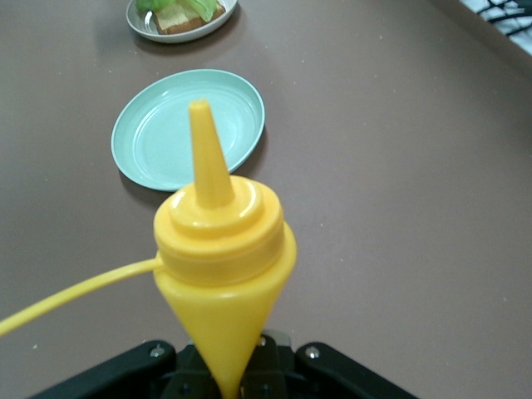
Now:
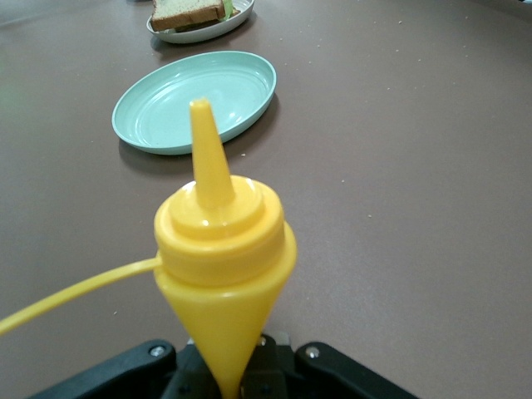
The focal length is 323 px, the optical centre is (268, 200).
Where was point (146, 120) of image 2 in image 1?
[143, 145]
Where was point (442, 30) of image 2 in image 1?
[418, 53]
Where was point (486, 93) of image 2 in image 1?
[445, 137]
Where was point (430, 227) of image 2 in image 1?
[385, 271]
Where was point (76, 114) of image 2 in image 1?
[70, 127]
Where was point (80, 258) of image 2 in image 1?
[105, 290]
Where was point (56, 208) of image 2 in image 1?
[72, 238]
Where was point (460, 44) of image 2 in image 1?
[432, 74]
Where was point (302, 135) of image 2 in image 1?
[287, 171]
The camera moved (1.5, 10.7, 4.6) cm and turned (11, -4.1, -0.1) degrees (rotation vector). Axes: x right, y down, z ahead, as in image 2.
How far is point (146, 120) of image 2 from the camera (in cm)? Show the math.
Match in image 1: (143, 145)
Lens distortion: small
With the camera's turn undone = (143, 145) rotated by (-11, 4.1, 0.1) degrees = (171, 208)
Parallax in y = 208 - 120 = 88 px
Pixels from centre = 208 - 200 = 8 px
Depth = (focal length × move down - pixels from centre × move ahead) / parallax = (323 × 10.7 - 8 × 4.6) / 88 = (3456.1 - 36.8) / 88 = 3419.3 / 88 = 38.9 cm
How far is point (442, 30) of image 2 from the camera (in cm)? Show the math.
Match in image 1: (418, 53)
Lens distortion: small
With the camera's turn undone = (418, 53) rotated by (-11, 4.1, 0.1) degrees = (436, 119)
Parallax in y = 119 - 30 = 89 px
Pixels from centre = 119 - 200 = -81 px
Depth = (focal length × move down - pixels from centre × move ahead) / parallax = (323 × 10.7 - (-81) × 4.6) / 89 = (3456.1 - (-372.6)) / 89 = 3828.7 / 89 = 43.0 cm
